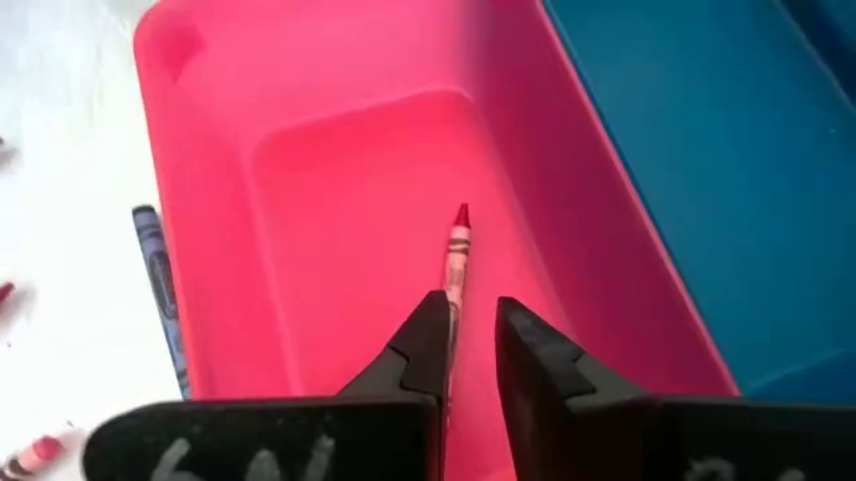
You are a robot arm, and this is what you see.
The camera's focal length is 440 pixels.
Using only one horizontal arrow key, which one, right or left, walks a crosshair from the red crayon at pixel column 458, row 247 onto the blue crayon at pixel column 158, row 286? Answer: Left.
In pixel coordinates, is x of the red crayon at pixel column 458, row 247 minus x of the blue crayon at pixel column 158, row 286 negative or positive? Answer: Positive.
